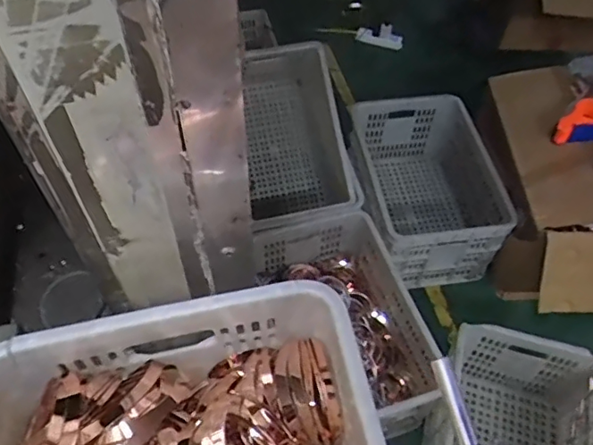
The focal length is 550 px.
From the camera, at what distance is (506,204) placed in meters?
1.442

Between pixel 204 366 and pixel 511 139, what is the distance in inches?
44.84

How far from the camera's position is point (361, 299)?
1.458 metres

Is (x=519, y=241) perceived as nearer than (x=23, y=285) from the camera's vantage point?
No

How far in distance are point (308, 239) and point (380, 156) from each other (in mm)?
513

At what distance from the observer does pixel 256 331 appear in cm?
58.0

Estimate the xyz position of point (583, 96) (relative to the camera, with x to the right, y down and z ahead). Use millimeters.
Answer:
(728, -318, 1381)

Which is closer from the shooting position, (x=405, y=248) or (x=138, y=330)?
(x=138, y=330)

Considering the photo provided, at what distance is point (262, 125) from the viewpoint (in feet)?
5.391

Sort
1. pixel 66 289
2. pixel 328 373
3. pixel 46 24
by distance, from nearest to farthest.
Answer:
pixel 46 24 → pixel 328 373 → pixel 66 289

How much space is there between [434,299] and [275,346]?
1.118 m

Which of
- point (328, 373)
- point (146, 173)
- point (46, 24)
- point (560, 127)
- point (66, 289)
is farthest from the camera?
point (560, 127)

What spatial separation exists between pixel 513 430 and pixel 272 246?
2.574ft

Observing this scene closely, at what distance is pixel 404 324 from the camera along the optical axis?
4.443 feet

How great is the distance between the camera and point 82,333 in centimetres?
51.5

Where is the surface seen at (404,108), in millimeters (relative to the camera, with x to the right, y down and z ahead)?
(341, -361, 1727)

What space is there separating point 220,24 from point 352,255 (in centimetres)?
121.8

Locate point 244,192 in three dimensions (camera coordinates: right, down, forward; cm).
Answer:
(-5.0, -2.9, 52.4)

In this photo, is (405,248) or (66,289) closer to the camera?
(66,289)

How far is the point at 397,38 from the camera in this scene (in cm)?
207.9

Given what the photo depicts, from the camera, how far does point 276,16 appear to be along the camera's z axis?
2657mm

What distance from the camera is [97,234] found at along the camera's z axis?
542 mm

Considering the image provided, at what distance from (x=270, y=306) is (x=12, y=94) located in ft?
0.961
